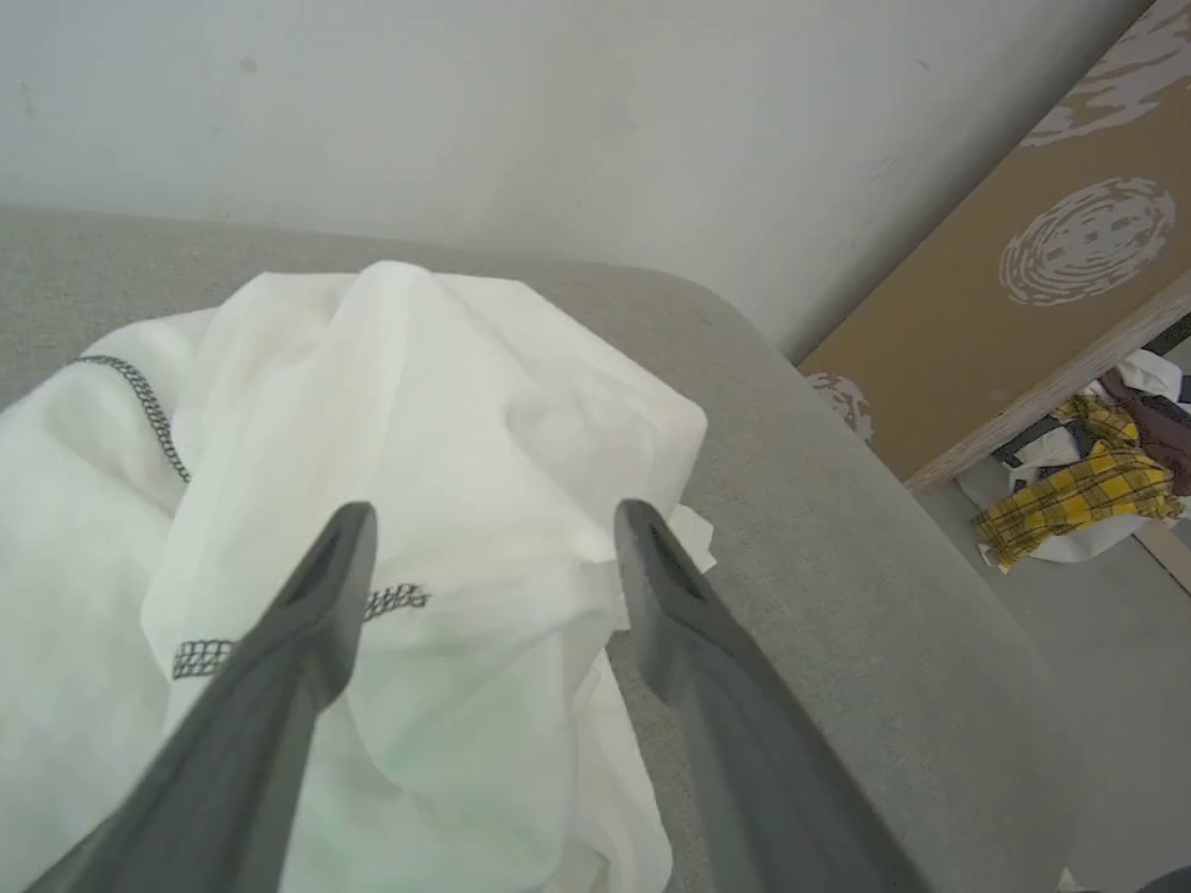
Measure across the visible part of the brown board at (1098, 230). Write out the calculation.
True size ≈ 24.6 cm
Endpoints: (1015, 149), (1164, 294)
Apparent size = √((1164 − 1015)² + (294 − 149)²) = 208 px
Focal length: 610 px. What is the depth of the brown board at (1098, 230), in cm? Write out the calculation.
Depth = focal length × true size ÷ apparent size = 610 × 24.6 ÷ 208 = 72.1 cm
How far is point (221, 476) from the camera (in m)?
0.168
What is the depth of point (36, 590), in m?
0.164
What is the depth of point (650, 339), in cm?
43.9
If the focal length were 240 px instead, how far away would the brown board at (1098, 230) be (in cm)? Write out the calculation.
Depth = focal length × true size ÷ apparent size = 240 × 24.6 ÷ 208 = 28.4 cm
